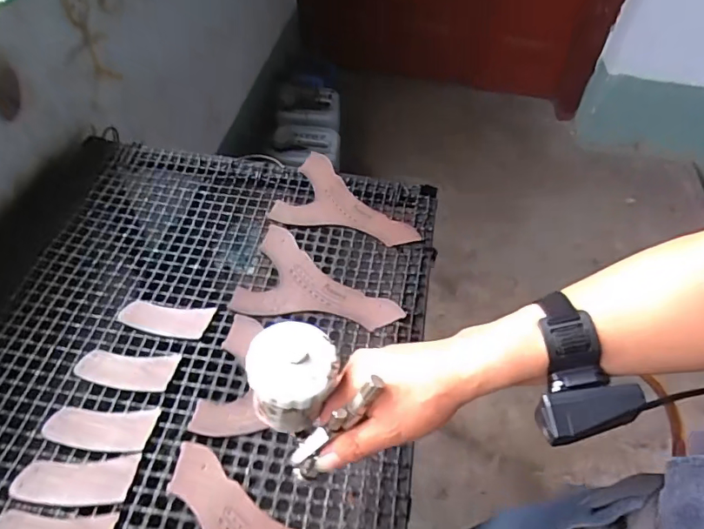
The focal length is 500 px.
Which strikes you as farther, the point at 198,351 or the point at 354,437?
the point at 198,351

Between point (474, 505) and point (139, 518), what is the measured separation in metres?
0.90

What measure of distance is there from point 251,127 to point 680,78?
172.4 cm

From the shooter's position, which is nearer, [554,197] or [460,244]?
[460,244]

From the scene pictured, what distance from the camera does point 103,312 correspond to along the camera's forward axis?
0.65 metres

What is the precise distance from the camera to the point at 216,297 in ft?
2.20

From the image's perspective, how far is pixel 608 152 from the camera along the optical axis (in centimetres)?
209.9

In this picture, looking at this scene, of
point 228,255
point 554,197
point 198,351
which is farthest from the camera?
point 554,197

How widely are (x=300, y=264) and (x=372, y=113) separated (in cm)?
130.7

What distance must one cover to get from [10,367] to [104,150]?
383mm

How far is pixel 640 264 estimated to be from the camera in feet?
1.24

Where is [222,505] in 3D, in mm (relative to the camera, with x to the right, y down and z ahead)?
(-129, 238, 499)

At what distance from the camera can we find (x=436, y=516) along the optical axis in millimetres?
1143

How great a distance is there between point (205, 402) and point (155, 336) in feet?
0.38

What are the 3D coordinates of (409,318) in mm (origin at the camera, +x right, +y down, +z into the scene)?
(75, 70, 657)

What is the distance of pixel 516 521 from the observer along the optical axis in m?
0.51

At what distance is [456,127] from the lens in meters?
2.04

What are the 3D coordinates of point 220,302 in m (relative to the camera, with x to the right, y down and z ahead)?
(-0.173, 0.050, 0.663)

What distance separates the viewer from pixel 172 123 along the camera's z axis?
126.0 cm

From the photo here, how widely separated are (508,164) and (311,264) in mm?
1512

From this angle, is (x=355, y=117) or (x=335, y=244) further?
(x=355, y=117)

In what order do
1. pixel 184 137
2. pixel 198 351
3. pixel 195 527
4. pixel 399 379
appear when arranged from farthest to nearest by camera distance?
pixel 184 137 > pixel 198 351 > pixel 195 527 > pixel 399 379

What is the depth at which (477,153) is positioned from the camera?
78.28 inches
